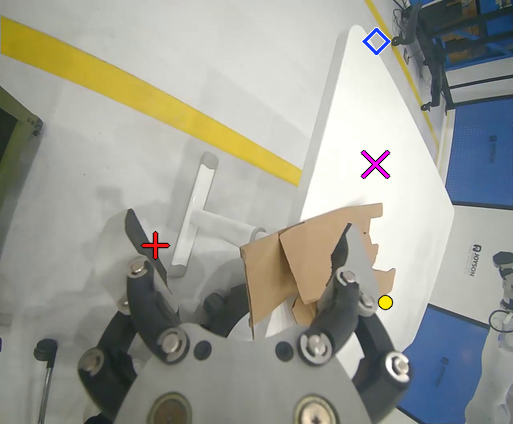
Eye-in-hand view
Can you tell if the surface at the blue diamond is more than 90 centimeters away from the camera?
Yes.
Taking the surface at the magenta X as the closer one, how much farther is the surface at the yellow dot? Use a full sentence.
The offset in depth of the surface at the yellow dot relative to the surface at the magenta X is 14.4 centimeters.
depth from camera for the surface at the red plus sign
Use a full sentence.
Looking through the camera, the surface at the red plus sign is about 70.0 centimeters away.
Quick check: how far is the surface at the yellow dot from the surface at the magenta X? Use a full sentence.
distance from the surface at the yellow dot to the surface at the magenta X is roughly 32.7 centimeters
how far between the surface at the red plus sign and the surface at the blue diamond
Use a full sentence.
The surface at the red plus sign and the surface at the blue diamond sit about 208.0 centimeters from each other.
